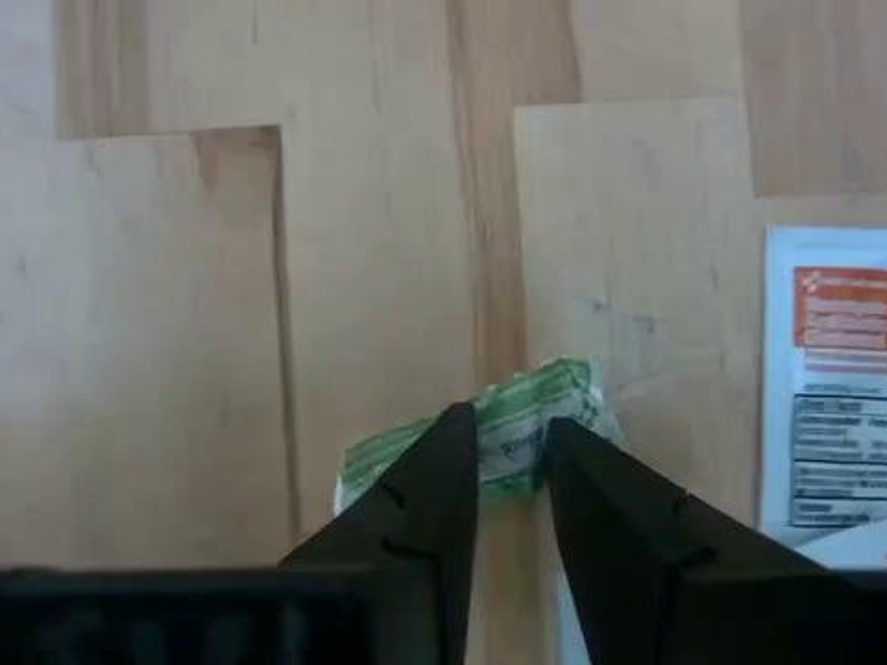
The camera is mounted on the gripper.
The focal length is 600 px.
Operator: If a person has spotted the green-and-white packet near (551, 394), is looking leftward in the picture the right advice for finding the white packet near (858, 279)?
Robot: No
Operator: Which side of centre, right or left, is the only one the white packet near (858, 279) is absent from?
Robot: Left
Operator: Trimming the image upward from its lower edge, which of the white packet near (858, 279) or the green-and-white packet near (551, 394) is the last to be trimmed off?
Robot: The white packet
